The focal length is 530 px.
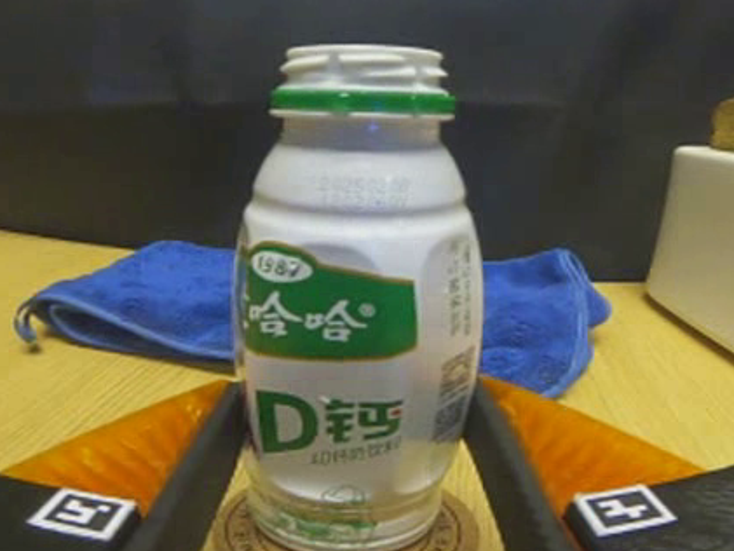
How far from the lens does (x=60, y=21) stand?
39.8 centimetres

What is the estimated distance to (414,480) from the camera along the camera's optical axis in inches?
5.20

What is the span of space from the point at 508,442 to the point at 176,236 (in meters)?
0.440

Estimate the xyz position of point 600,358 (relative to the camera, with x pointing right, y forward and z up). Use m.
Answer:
(0.157, 0.323, -0.067)

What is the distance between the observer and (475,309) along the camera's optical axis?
12.3 cm

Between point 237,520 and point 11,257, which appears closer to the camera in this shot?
point 237,520

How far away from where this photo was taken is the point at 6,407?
20.6 centimetres

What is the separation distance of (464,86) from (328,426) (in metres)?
0.360

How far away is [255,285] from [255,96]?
356 millimetres

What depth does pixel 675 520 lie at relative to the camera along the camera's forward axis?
0.067m

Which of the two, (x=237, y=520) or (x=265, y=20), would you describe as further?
(x=265, y=20)

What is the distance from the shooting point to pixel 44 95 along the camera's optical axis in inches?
17.15

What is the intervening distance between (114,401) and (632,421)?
267 mm

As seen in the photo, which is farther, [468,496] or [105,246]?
[105,246]

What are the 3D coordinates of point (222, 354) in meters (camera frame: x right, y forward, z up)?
(-0.077, 0.278, -0.050)

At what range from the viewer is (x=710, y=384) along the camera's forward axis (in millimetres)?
272

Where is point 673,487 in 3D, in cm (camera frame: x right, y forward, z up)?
(5.9, 7.7, -4.8)

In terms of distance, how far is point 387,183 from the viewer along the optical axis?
103 mm

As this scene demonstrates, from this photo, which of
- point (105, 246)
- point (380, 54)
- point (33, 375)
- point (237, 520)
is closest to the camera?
point (380, 54)

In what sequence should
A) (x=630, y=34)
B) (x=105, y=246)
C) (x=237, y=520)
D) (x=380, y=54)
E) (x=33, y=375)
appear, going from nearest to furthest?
(x=380, y=54)
(x=237, y=520)
(x=33, y=375)
(x=630, y=34)
(x=105, y=246)

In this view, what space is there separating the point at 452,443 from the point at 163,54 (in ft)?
1.430

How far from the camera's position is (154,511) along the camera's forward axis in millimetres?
81

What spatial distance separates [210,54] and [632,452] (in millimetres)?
445
